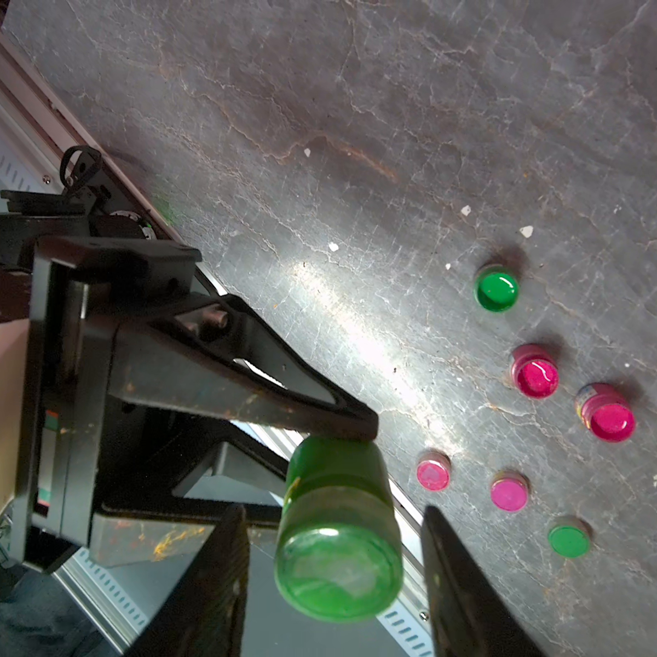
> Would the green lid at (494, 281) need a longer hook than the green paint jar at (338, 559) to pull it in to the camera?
yes
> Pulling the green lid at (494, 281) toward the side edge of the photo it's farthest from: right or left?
left
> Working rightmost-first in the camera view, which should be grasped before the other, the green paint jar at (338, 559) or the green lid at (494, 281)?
the green lid
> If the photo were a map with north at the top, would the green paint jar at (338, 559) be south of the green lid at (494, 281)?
yes
